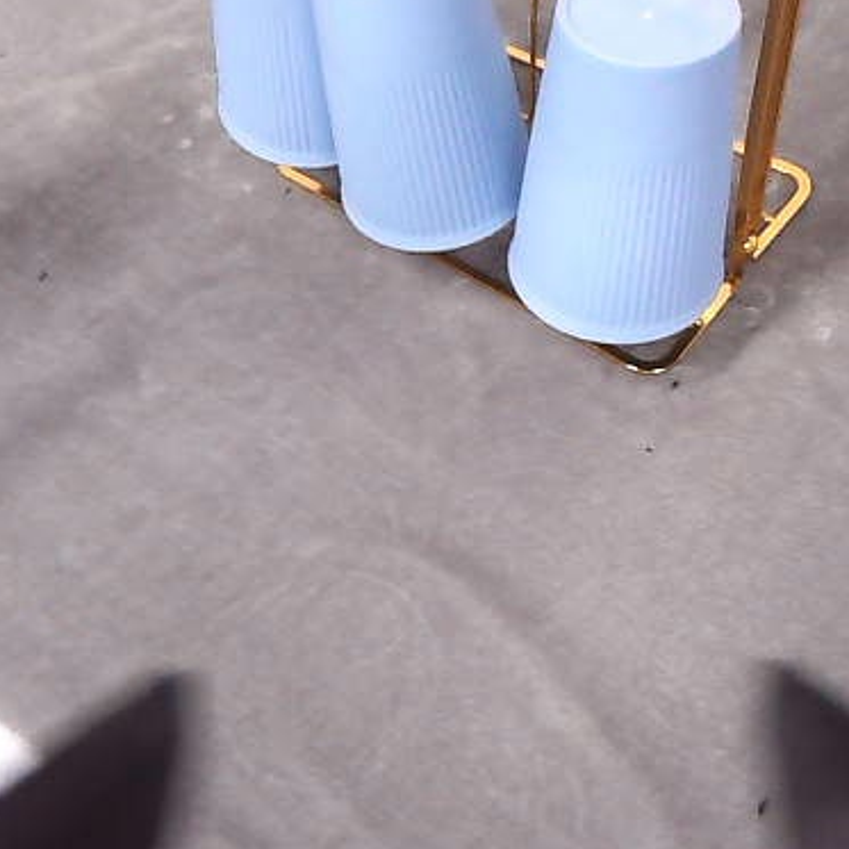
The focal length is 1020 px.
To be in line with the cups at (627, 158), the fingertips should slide 4.7cm right.
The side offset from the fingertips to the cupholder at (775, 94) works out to 10.5cm right.
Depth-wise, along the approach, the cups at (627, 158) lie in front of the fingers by 22.5cm.
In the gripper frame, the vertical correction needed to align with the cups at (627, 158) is 4.2cm up.
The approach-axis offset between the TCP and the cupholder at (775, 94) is 27.7cm.
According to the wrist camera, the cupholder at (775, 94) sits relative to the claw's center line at 5.8cm up.
